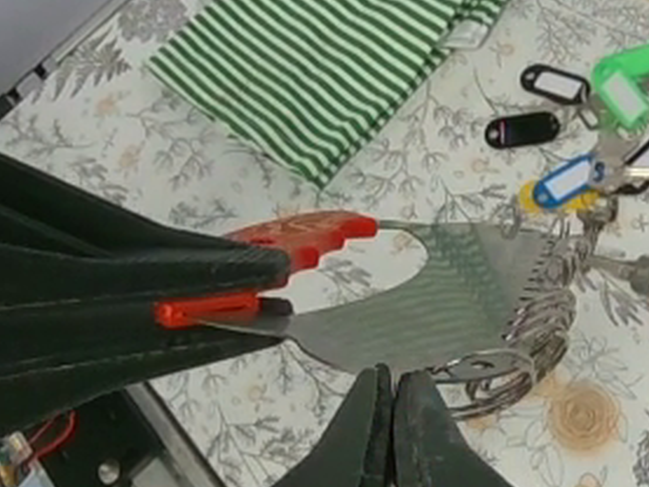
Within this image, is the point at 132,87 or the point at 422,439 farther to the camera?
the point at 132,87

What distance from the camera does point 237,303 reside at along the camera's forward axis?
190mm

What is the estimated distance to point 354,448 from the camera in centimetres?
10.7

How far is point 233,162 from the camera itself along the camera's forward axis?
0.659 m

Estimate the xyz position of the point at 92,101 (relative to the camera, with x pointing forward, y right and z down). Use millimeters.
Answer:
(734, -179, -110)

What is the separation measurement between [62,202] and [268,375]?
379 millimetres

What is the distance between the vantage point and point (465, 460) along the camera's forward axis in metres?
0.101

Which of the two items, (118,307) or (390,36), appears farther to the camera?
(390,36)

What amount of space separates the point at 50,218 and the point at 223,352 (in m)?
0.053

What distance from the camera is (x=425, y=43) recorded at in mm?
618

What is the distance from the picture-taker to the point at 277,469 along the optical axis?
0.550 m

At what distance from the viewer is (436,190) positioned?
1.934 feet

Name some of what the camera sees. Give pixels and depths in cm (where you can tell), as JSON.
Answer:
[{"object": "tags", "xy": [631, 71], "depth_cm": 56.5}, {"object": "keyring", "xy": [483, 382]}]

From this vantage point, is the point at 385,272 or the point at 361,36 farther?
the point at 361,36

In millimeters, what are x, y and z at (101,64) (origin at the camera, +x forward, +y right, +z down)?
(747, -175, -142)

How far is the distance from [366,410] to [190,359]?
0.071m

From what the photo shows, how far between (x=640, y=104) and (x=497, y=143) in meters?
0.091

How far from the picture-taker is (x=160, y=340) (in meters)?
0.182
